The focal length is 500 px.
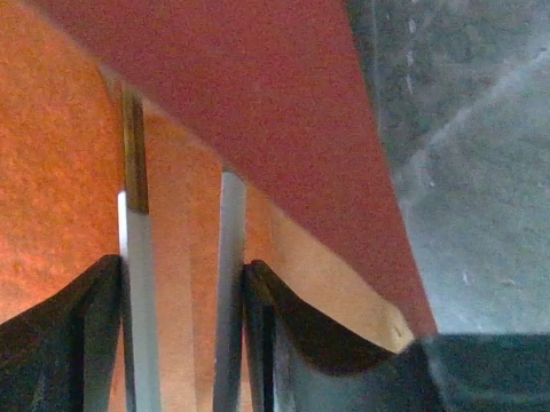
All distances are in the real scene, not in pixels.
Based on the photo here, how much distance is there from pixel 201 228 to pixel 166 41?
2.74 inches

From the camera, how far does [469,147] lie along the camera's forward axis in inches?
6.10

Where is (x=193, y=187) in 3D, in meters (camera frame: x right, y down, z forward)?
(-0.031, -0.007, 0.184)

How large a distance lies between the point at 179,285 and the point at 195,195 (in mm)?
35

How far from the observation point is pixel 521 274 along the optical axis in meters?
0.15

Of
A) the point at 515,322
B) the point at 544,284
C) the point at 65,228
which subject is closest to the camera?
the point at 544,284

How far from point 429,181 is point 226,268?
0.08 metres

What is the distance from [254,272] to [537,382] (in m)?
0.10

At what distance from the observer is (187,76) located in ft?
0.51

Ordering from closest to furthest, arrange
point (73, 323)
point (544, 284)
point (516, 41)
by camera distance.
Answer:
1. point (73, 323)
2. point (516, 41)
3. point (544, 284)

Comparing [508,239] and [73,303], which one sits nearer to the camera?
[73,303]

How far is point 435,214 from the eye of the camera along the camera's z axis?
188 millimetres

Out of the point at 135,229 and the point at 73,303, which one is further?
the point at 135,229

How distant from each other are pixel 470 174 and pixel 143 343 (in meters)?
0.11

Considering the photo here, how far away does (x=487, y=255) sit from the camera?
0.17 metres

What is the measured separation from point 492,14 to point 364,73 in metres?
0.08

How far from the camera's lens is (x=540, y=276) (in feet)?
0.48

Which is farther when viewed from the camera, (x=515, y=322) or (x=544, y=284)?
(x=515, y=322)

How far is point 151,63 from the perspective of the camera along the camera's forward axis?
0.15 meters

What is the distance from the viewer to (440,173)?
6.87 inches

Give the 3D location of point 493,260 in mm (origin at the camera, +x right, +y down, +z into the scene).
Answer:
(67, 17, 165)

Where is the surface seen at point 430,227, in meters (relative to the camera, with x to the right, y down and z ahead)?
(0.057, 0.008, 0.196)

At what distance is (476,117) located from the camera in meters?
0.15
